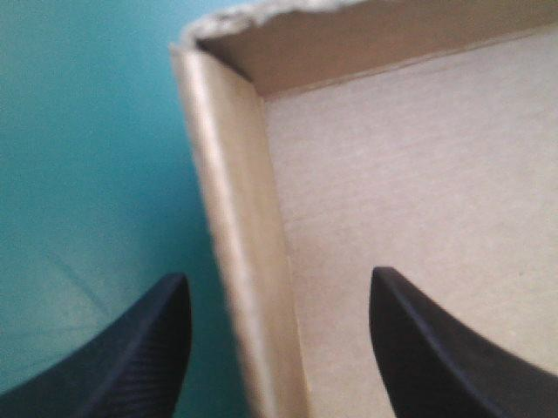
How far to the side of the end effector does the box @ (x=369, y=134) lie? 3.6 centimeters to the right
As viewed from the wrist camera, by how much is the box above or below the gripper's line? 3.2 centimeters up
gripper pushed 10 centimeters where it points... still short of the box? no
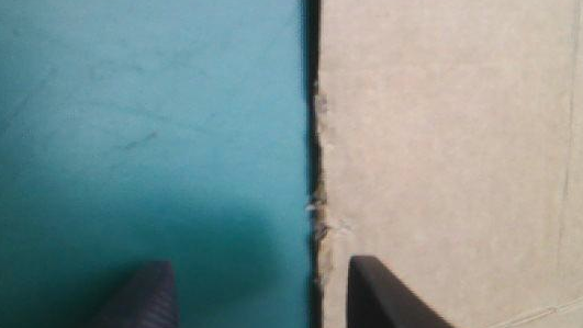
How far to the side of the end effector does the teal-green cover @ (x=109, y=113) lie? 3.2 centimeters to the left
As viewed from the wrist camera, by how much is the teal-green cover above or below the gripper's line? 4.0 centimeters up
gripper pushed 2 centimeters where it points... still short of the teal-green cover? no
